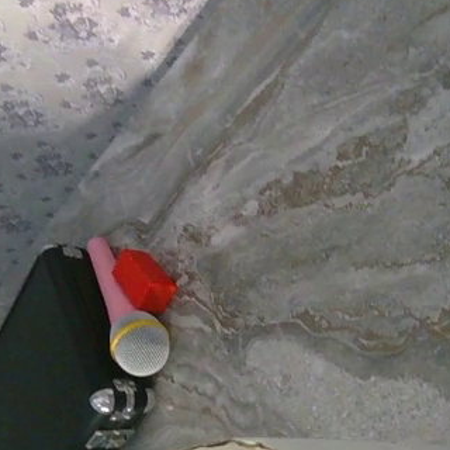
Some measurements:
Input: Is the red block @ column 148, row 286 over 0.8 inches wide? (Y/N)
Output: Y
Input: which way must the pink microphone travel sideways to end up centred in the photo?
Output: right
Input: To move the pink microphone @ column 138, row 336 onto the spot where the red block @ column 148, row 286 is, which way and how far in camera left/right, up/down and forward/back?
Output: right by 0.3 inches, up by 1.7 inches, forward by 0.6 inches
